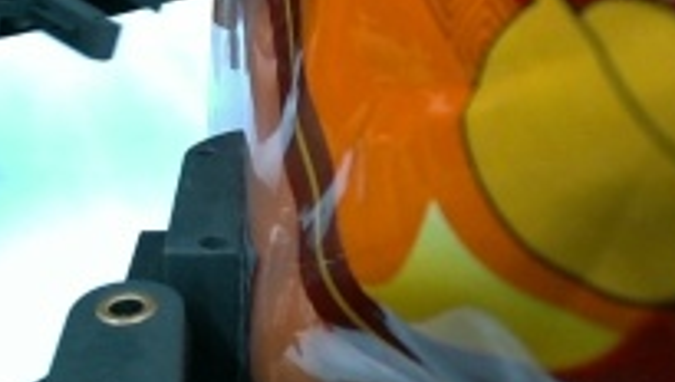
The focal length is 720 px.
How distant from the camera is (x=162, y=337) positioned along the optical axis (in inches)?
3.10

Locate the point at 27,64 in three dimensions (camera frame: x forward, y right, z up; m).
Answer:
(0.542, -0.246, 0.100)

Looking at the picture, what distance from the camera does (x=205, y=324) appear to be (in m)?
0.09

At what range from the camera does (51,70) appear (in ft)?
1.76

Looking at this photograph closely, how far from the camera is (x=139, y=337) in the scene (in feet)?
0.26

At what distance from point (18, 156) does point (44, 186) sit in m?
0.04

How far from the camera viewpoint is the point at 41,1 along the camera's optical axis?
12.86 inches

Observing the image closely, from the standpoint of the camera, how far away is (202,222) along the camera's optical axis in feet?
0.33

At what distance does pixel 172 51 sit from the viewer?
56.4 centimetres

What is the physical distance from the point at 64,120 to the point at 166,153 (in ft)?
0.28

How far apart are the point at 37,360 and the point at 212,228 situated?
31.8 centimetres

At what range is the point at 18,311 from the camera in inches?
15.34

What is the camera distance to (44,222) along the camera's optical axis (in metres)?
0.43

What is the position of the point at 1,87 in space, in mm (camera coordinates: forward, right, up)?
(521, -258, 79)

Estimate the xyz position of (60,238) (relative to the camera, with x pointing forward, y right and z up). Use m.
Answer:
(0.426, -0.170, -0.029)
